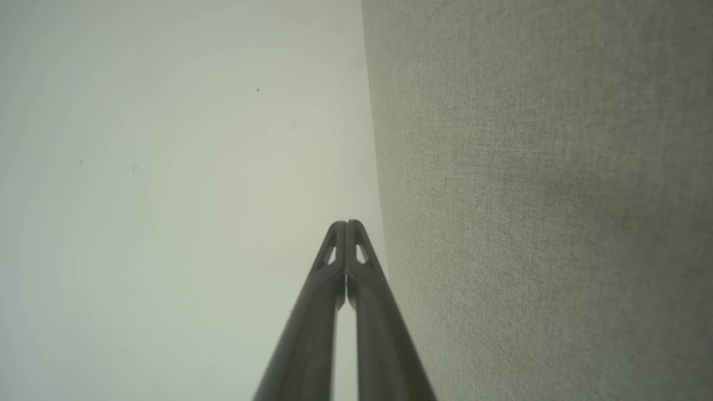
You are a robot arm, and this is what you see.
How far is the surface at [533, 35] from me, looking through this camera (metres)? 0.114 metres
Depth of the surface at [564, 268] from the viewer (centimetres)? 11.9 centimetres
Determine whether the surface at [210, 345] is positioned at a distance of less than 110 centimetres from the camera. Yep
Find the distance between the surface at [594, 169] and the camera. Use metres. 0.101 metres
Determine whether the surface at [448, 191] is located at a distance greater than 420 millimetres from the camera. Nope
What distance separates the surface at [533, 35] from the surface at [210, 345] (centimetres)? 93.8 centimetres
